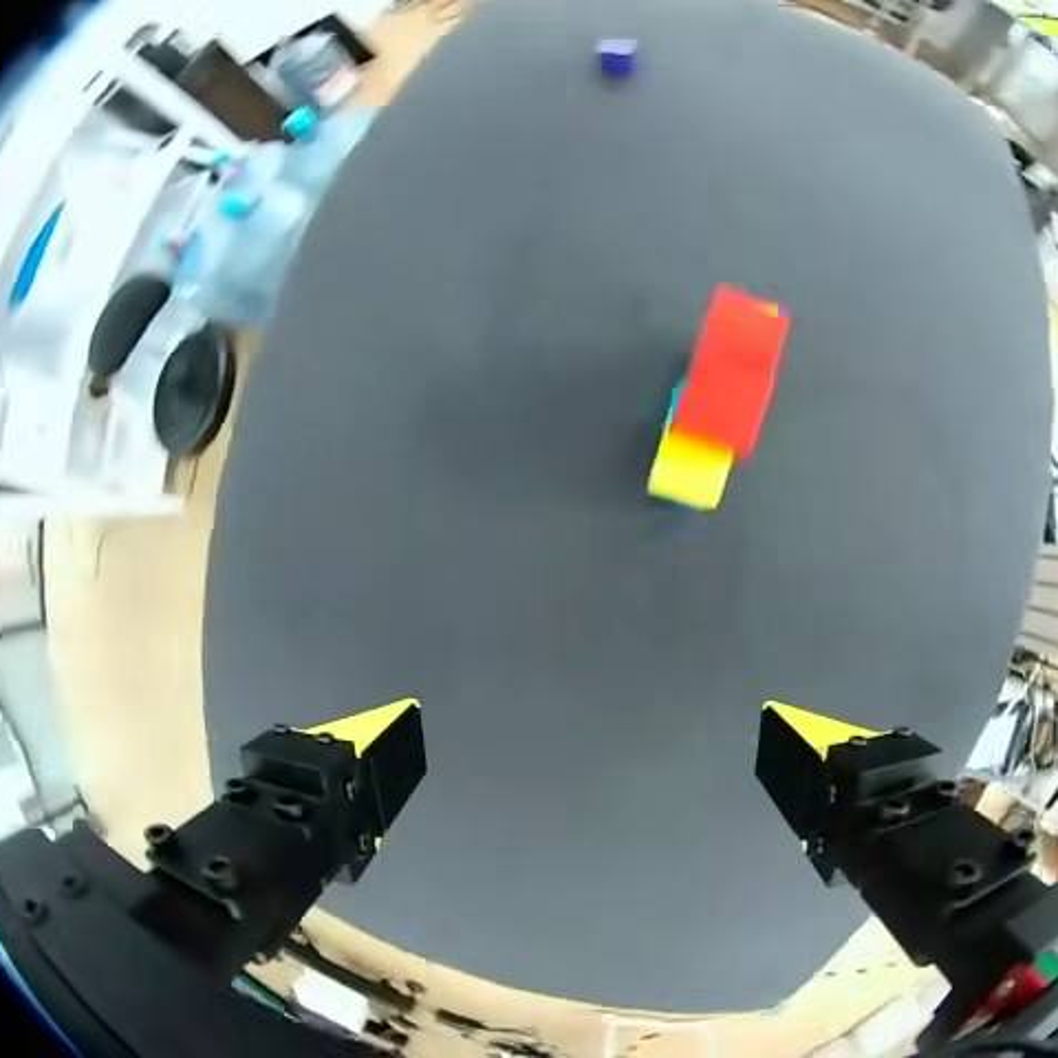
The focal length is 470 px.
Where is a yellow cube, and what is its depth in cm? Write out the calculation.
Position in the image: (691, 468)
Opposite edges: (654, 459), (724, 481)
Span in the image = √((724 - 654)² + (481 - 459)²) = 73 px
Real span ≈ 3.1 cm
Distance = focal length × real span / span in the image = 470 × 3.1 / 73 = 20.0 cm
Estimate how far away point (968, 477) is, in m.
0.257
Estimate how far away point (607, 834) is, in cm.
28.7
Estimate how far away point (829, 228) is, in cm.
25.8
